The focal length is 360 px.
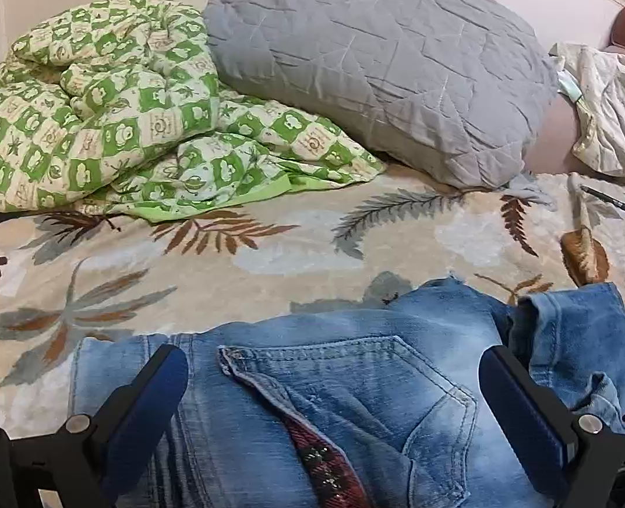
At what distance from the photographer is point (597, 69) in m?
0.525

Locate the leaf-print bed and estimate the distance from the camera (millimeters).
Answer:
(42, 289), 263 millimeters

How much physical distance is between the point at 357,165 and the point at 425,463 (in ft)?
1.290

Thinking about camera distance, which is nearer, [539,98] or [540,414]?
[540,414]

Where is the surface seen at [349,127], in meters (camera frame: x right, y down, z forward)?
(0.049, -0.171, 0.461)

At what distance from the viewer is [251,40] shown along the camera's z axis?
1.428 ft

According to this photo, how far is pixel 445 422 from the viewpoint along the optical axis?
16.7cm

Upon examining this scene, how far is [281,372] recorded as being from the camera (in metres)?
0.167

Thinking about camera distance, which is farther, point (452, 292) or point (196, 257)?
point (196, 257)

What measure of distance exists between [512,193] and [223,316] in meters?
0.428

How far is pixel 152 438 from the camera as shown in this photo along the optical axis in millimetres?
82

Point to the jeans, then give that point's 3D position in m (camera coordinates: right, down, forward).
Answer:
[333, 417], at (0.009, 0.075, 0.151)

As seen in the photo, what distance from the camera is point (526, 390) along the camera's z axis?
0.080 meters

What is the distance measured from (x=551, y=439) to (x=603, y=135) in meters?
0.768

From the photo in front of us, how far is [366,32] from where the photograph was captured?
0.422 m

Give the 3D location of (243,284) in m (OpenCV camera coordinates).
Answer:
(-0.059, 0.026, 0.301)

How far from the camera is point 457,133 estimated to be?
415 mm

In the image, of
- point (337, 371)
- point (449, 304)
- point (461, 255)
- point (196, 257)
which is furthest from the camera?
point (461, 255)

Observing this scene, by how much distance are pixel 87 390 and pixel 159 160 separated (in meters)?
0.320
